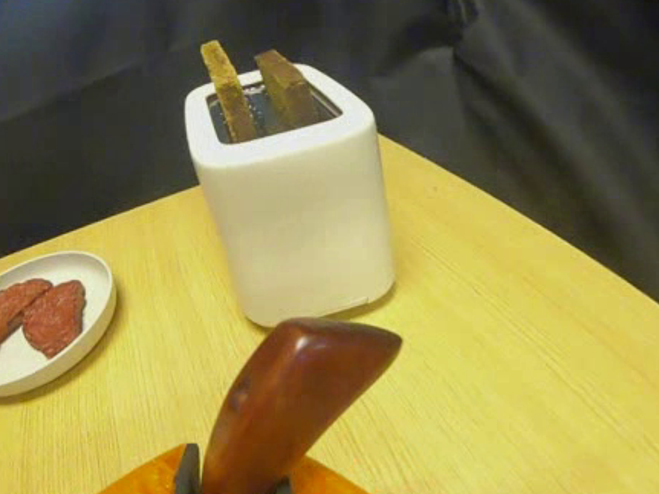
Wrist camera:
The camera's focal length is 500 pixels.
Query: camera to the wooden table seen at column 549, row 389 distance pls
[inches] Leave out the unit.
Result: 11.3
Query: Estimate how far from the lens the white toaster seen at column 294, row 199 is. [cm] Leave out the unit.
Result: 30.6
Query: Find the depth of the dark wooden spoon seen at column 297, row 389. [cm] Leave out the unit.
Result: 10.0
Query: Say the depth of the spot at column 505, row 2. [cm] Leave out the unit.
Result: 68.3
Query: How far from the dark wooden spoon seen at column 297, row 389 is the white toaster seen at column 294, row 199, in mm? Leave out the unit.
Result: 218
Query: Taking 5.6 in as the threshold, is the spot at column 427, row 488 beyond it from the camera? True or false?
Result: True
